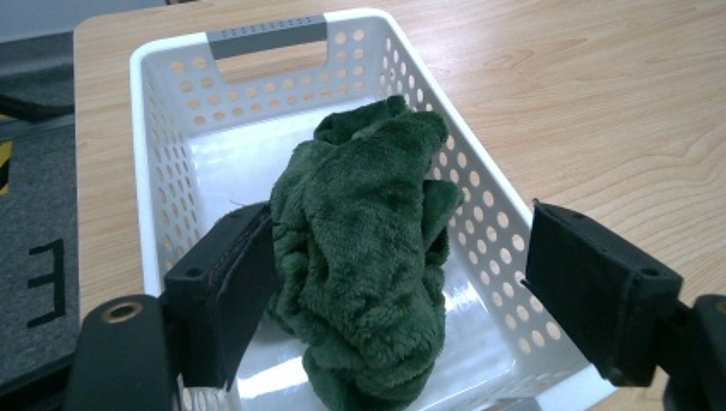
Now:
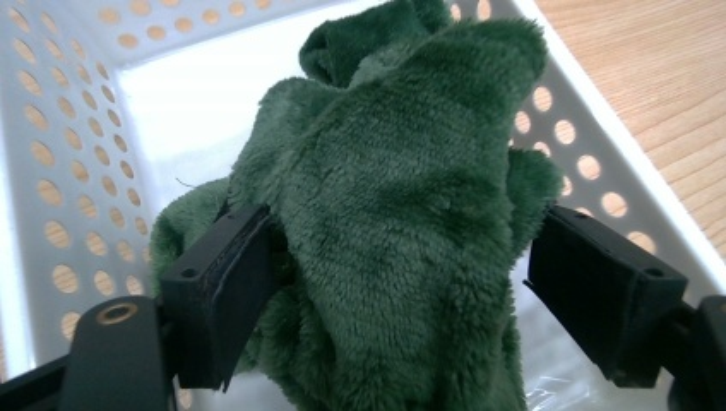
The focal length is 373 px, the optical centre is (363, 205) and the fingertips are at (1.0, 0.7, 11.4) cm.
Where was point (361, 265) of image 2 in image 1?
[345, 221]
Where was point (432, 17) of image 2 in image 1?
[397, 112]
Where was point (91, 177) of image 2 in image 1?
[167, 201]
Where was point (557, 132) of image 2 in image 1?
[471, 178]
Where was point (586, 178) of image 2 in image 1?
[487, 205]
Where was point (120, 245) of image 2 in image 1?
[178, 249]
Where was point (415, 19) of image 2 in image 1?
[387, 113]
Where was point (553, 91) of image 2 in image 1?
[467, 155]
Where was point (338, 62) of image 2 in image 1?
[339, 136]
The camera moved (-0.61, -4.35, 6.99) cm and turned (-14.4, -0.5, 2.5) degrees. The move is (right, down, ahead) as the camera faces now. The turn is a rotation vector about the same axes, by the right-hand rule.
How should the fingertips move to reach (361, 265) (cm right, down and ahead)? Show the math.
Match in image 1: (345, 221)
Lens distortion: small
Without the rotation = (345, 221) rotated by (14.4, 0.5, -2.5) degrees = (347, 127)
Parallax in y = 127 - 265 = -138 px
Pixels from centre = 127 - 205 = -78 px
Depth = (focal length · move down - pixels from centre · move ahead) / parallax = (373 · (-4.35) - (-78) · 6.99) / (-138) = (-1622.55 - (-545.22)) / (-138) = -1077.33 / (-138) = 7.8 cm
Right of the camera = (x - centre x) · depth / focal length = (361 - 363) · 7.8 / 373 = 0.0 cm
Down from the camera = (y - centre y) · depth / focal length = (265 - 205) · 7.8 / 373 = 1.3 cm
Offset = (right, down, depth) - fingertips = (0.0, 1.3, 7.8) - (1.0, 0.7, 11.4) = (-1.0, 0.6, -3.6) cm
Between the fingers? maybe
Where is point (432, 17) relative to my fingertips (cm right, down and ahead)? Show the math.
Match in image 1: (397, 112)
Lens distortion: small
Without the rotation = (397, 112) rotated by (14.4, 0.5, -2.5) degrees = (397, 2)
Parallax in x = 397 - 432 = -35 px
Pixels from centre = 397 - 363 = 34 px
Depth = (focal length · move right - pixels from centre · move ahead) / parallax = (373 · (-0.61) - 34 · 6.99) / (-35) = (-227.53 - 237.66) / (-35) = -465.19 / (-35) = 13.3 cm
Right of the camera = (x - centre x) · depth / focal length = (432 - 363) · 13.3 / 373 = 2.5 cm
Down from the camera = (y - centre y) · depth / focal length = (17 - 205) · 13.3 / 373 = -6.7 cm
Offset = (right, down, depth) - fingertips = (2.5, -6.7, 13.3) - (1.0, 0.7, 11.4) = (1.5, -7.4, 1.9) cm
Between the fingers? no
